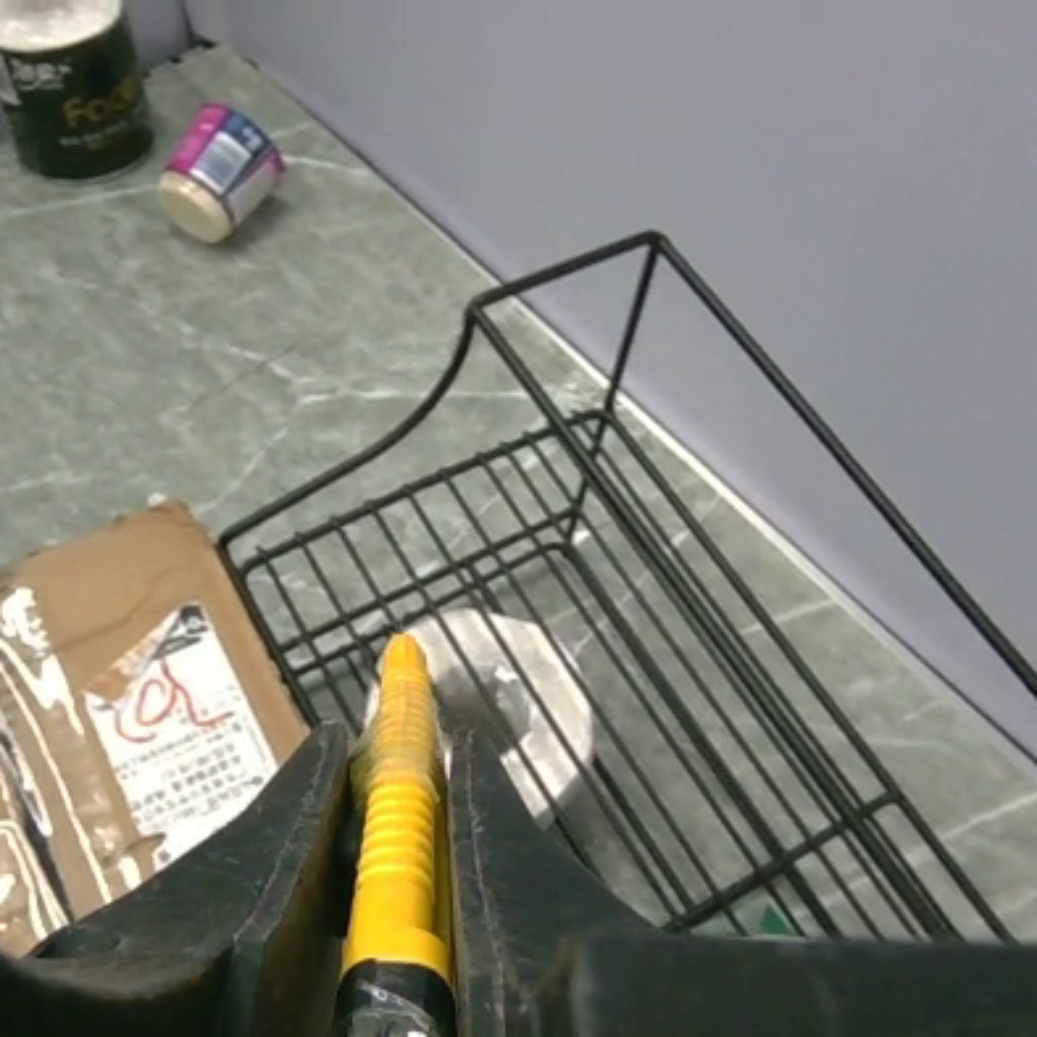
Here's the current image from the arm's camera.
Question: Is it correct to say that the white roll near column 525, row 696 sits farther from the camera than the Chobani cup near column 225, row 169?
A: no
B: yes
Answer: A: no

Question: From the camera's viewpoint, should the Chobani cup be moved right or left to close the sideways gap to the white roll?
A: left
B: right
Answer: B: right

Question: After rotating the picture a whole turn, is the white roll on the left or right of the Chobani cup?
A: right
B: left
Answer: A: right

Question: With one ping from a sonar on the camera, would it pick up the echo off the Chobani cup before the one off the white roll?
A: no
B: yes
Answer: A: no

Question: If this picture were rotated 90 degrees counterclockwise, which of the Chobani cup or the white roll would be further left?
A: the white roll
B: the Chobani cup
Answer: B: the Chobani cup

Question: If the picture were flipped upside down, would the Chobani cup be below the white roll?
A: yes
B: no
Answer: A: yes

